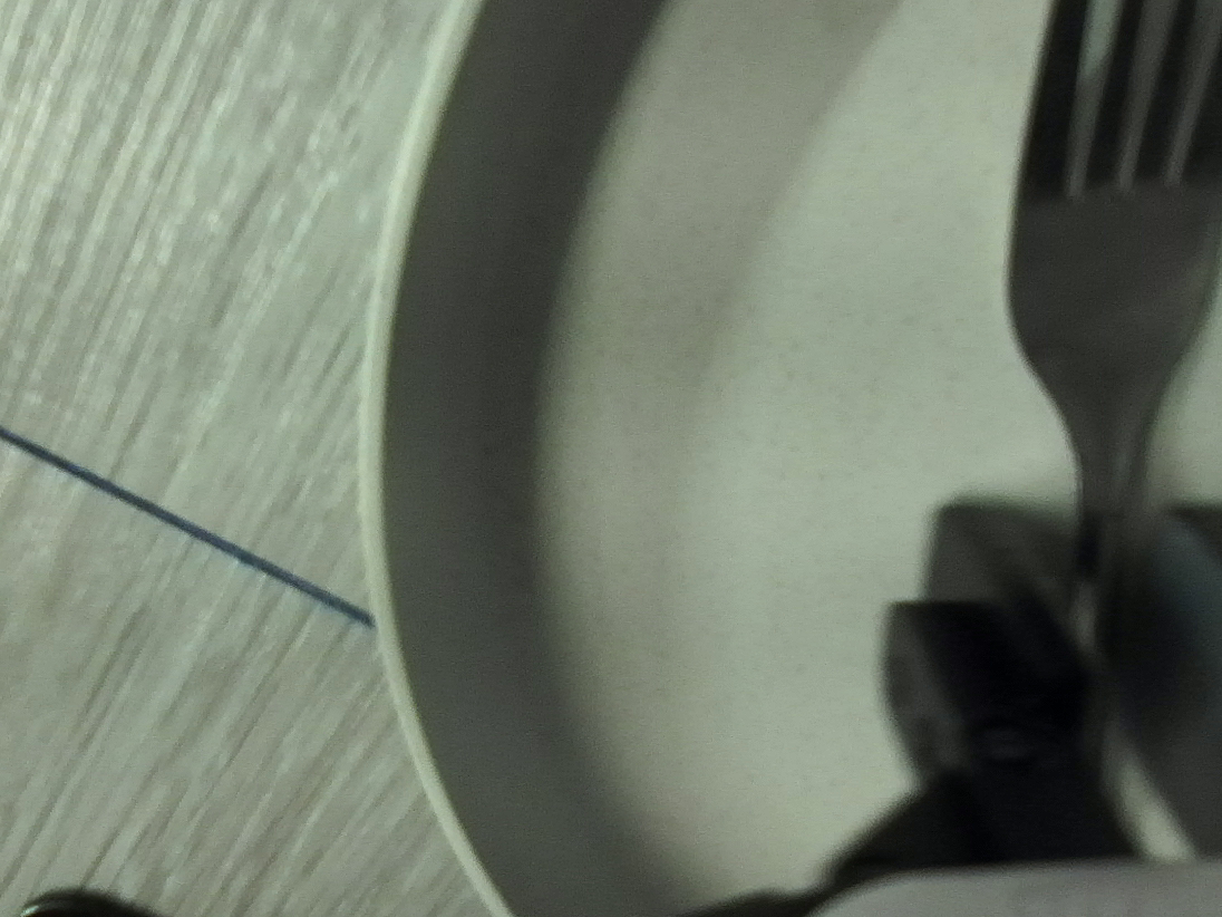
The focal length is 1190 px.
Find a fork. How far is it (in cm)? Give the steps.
Location: (1137, 106)
Opposite edges: (1010, 286), (1197, 330)
Apparent size = √((1197 - 1010)² + (330 - 286)²) = 192 px
Real size ≈ 2.2 cm
Depth = focal length × real size / apparent size = 1190 × 2.2 / 192 = 13.6 cm
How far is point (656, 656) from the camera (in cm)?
16.2
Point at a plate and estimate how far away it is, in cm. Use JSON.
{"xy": [699, 383], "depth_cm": 14.4}
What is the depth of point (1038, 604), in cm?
13.2
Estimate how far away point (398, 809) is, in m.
0.18
